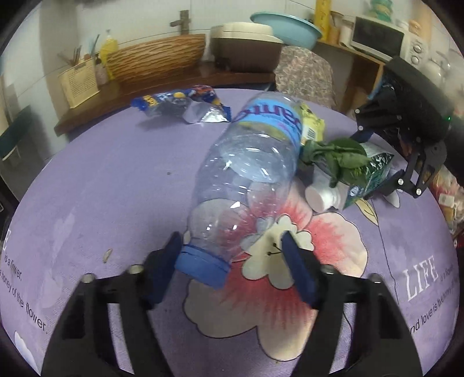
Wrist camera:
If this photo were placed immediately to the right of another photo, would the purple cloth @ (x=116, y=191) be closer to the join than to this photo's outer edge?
yes
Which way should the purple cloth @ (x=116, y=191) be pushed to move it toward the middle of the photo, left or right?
right
